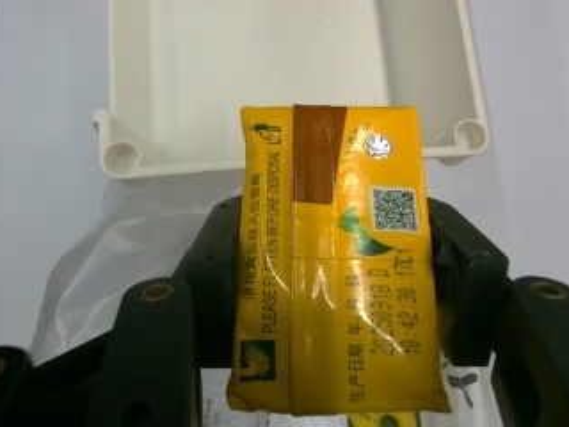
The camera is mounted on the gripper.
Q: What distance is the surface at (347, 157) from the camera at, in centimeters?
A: about 8.6 cm
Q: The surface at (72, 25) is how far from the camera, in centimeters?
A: about 28.6 cm
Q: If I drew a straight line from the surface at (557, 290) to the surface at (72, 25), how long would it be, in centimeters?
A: about 33.3 cm
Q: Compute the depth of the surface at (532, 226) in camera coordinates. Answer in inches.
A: about 10.3 in
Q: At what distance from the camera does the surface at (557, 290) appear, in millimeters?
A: about 66 mm
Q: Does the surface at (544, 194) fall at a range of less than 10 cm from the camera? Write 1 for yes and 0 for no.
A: 0
